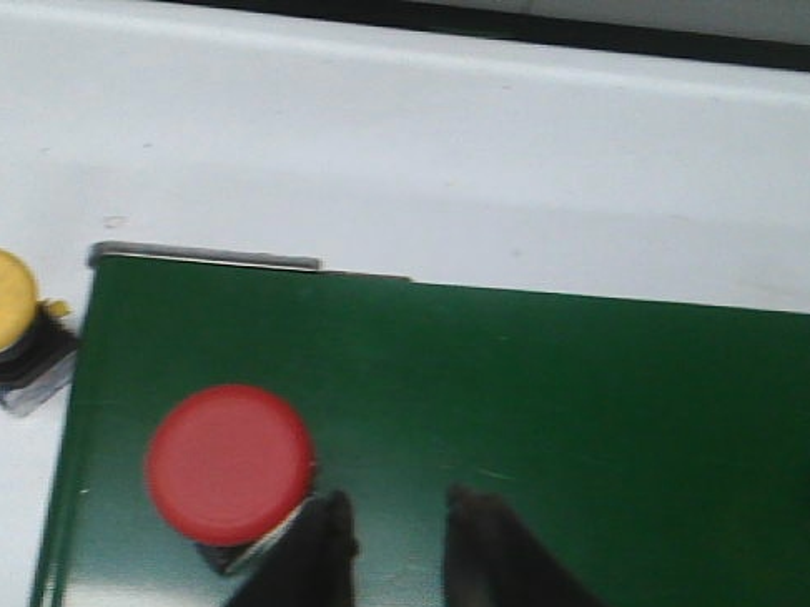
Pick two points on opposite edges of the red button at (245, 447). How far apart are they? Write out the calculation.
Actual size ≈ 4.3 cm
Edge pixels: (170, 522), (288, 405)
Size in the image = √((288 - 170)² + (522 - 405)²) = 166 px
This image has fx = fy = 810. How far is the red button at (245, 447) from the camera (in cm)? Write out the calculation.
Depth = focal length · actual size / size in the image = 810 · 4.3 / 166 = 21.0 cm
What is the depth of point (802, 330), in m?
0.304
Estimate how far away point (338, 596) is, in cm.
10.2
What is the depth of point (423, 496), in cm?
26.9
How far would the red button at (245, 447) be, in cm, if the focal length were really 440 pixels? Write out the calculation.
Depth = focal length · actual size / size in the image = 440 · 4.3 / 166 = 11.4 cm
